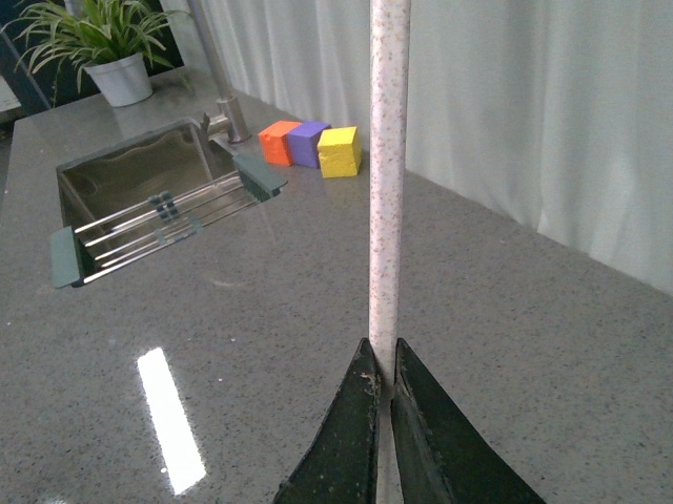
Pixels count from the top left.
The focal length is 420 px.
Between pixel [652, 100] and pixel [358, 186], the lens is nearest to pixel [652, 100].
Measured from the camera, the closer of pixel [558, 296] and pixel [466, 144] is pixel [558, 296].
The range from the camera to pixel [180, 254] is 24.4 in.
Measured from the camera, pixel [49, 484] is 14.3 in away.
